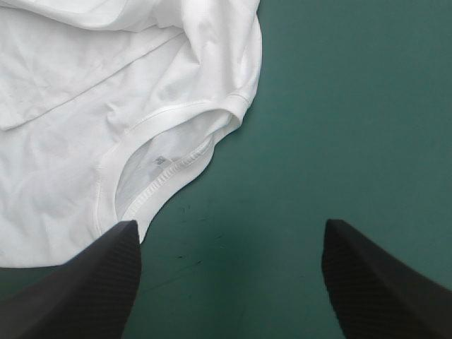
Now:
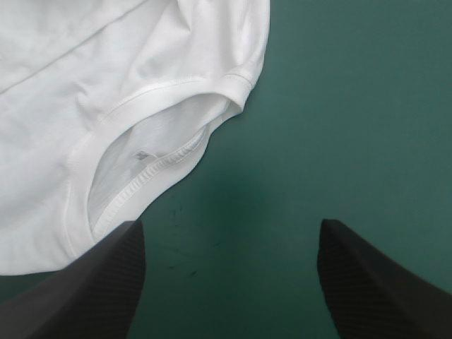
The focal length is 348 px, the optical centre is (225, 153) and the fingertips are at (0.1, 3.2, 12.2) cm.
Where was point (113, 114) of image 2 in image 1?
[137, 128]
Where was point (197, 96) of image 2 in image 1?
[205, 113]
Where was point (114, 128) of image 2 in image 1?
[137, 140]
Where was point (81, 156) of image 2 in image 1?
[109, 162]
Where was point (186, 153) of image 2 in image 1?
[196, 157]
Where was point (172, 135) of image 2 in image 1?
[184, 145]
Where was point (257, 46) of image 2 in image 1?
[252, 75]
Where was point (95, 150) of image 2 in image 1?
[121, 157]
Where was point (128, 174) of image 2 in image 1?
[148, 177]
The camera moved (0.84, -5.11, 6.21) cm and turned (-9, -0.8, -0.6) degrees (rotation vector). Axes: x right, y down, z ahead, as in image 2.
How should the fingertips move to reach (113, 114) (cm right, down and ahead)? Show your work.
Same point in image 1: (137, 128)
Lens distortion: small
Without the rotation = (137, 128) rotated by (9, 0.8, 0.6) degrees = (141, 71)
Shift in y = 71 − 114 = -43 px
Pixels from centre = 71 − 153 = -82 px
Depth = (focal length × move down − pixels from centre × move ahead) ÷ shift = (348 × (-5.11) − (-82) × 6.21) ÷ (-43) = (-1778.28 − (-509.22)) ÷ (-43) = -1269.06 ÷ (-43) = 29.5 cm
Right of the camera = (x − centre x) × depth ÷ focal length = (113 − 225) × 29.5 ÷ 348 = -9.5 cm
Down from the camera = (y − centre y) × depth ÷ focal length = (114 − 153) × 29.5 ÷ 348 = -3.3 cm
From the fingertips = (right, down, depth) − fingertips = (-9.5, -3.3, 29.5) − (0.1, 3.2, 12.2) = (-9.6, -6.5, 17.3) cm
Between the fingers? no
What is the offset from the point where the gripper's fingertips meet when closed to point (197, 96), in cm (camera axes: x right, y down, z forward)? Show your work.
Same point in image 1: (205, 113)
Lens distortion: small
Without the rotation = (205, 113) rotated by (9, 0.8, 0.6) degrees = (210, 56)
Shift in y = 56 − 96 = -40 px
Pixels from centre = 56 − 153 = -97 px
Depth = (focal length × move down − pixels from centre × move ahead) ÷ shift = (348 × (-5.11) − (-97) × 6.21) ÷ (-40) = (-1778.28 − (-602.37)) ÷ (-40) = -1175.91 ÷ (-40) = 29.4 cm
Right of the camera = (x − centre x) × depth ÷ focal length = (197 − 225) × 29.4 ÷ 348 = -2.4 cm
Down from the camera = (y − centre y) × depth ÷ focal length = (96 − 153) × 29.4 ÷ 348 = -4.8 cm
From the fingertips = (right, down, depth) − fingertips = (-2.4, -4.8, 29.4) − (0.1, 3.2, 12.2) = (-2.5, -8.0, 17.2) cm
Between the fingers? no
